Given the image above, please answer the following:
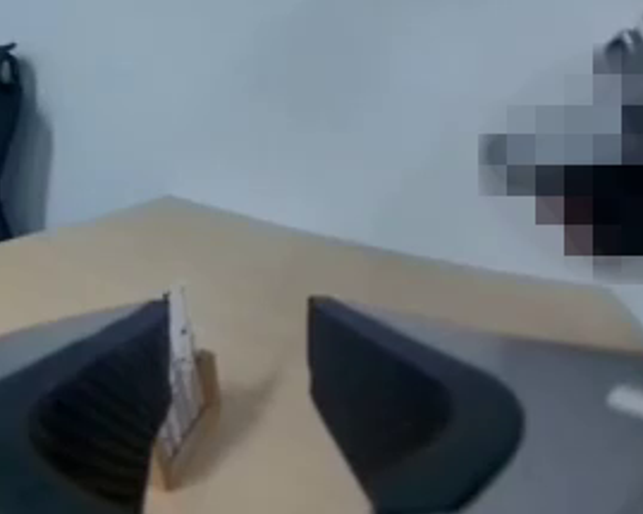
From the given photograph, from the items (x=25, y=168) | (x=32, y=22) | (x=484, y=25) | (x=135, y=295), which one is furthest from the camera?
(x=25, y=168)

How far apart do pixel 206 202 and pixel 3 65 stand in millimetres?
951

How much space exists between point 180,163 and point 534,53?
79.6 cm

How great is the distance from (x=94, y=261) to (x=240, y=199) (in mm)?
381

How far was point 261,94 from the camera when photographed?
0.71 m

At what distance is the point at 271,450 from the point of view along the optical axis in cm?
31.8

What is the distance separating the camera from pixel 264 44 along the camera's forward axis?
665mm

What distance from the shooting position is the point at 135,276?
1.637 ft

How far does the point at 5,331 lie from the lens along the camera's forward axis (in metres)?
0.32

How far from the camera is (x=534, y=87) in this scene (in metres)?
0.58

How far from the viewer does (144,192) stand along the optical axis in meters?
0.88

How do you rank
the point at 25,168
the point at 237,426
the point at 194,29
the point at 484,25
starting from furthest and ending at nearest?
the point at 25,168
the point at 194,29
the point at 484,25
the point at 237,426

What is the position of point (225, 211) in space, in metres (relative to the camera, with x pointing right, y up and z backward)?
(-0.217, 0.099, -0.817)

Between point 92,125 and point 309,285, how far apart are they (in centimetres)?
81.0

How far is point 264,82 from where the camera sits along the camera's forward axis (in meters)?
0.70

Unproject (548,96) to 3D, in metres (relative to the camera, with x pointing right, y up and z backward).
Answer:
(0.422, 0.250, -0.585)

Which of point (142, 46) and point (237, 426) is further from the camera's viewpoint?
point (142, 46)

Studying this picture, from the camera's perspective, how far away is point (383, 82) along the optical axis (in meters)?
0.64

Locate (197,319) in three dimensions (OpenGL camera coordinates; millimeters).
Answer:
(-150, -83, -452)

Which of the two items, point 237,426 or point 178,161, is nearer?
point 237,426

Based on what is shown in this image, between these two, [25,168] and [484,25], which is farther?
[25,168]

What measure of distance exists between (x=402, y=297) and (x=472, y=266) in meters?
0.21

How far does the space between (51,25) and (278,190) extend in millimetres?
962
